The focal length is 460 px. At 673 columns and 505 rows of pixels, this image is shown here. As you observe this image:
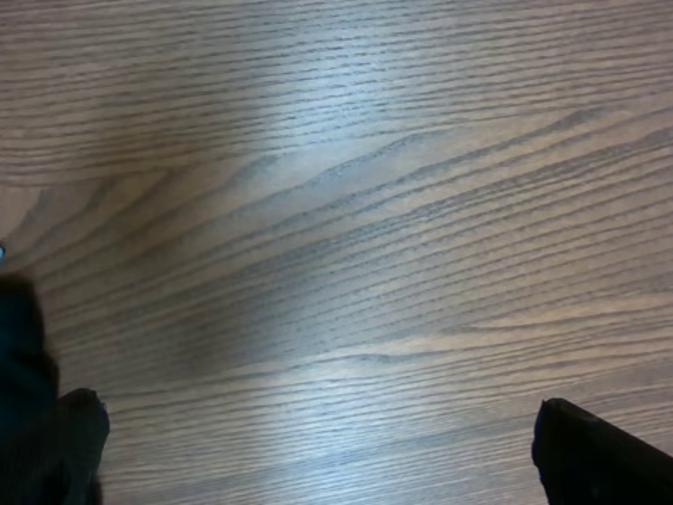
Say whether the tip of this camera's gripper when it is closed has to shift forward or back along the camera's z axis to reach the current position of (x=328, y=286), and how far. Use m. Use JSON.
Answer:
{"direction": "forward", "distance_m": 0.171}

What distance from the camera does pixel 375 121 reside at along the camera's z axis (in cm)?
24.7

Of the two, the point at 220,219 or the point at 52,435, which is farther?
the point at 220,219

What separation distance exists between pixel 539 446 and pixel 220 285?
194mm

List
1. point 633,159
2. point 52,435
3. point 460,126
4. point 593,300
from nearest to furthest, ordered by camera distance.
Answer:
point 52,435 < point 460,126 < point 633,159 < point 593,300

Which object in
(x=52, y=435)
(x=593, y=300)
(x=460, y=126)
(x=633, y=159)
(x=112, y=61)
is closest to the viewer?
(x=52, y=435)

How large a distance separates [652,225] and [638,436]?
6.19 inches

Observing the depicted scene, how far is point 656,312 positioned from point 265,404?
264mm

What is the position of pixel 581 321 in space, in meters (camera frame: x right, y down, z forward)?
(0.159, 0.045, 0.300)

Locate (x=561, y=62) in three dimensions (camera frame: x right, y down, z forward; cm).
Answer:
(12.5, -10.6, 25.6)

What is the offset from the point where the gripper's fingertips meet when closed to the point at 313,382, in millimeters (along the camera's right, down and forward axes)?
(-10, 46, 185)

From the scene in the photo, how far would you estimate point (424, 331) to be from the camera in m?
0.283

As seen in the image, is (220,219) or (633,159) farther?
(633,159)

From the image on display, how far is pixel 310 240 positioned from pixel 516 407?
18.3 centimetres

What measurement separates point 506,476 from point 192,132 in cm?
30.6

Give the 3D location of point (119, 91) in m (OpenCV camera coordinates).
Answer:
(-0.108, -0.080, 0.223)

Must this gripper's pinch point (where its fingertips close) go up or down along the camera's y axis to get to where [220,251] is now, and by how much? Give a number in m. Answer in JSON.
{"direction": "up", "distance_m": 0.034}

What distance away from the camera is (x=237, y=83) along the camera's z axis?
0.758ft

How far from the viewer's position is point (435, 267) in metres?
0.274

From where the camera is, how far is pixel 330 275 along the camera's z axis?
26.5 centimetres

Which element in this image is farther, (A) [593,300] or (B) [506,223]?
(A) [593,300]

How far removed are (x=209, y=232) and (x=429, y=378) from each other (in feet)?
0.538

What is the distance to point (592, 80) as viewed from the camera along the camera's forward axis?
261 mm

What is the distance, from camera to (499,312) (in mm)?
288

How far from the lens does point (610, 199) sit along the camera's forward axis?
0.281 m

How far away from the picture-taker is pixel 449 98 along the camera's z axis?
0.822ft

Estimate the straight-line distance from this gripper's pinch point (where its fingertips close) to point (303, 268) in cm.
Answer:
16.8
